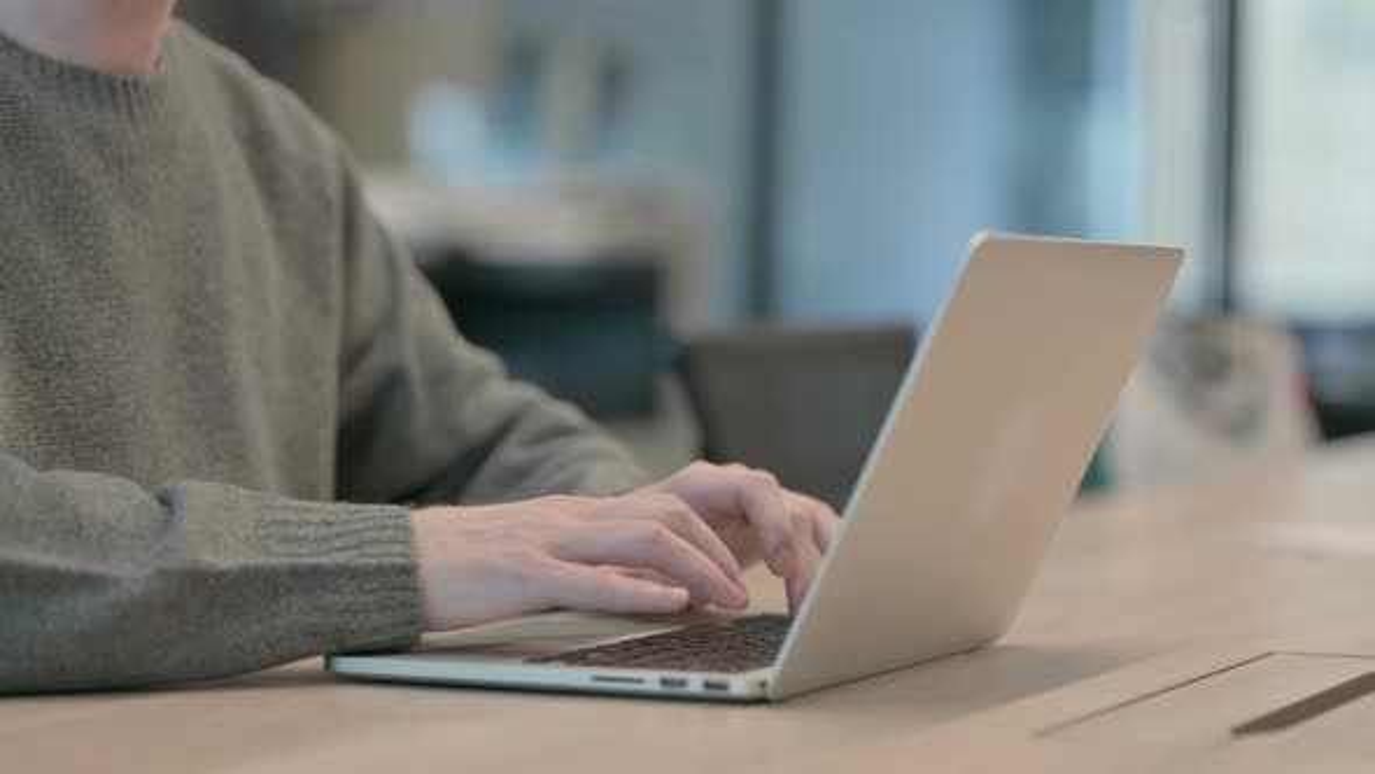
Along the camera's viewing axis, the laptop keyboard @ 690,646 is 148.9cm out.
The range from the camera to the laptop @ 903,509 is 138.9cm.
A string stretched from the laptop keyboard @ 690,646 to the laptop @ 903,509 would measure 15.2cm.
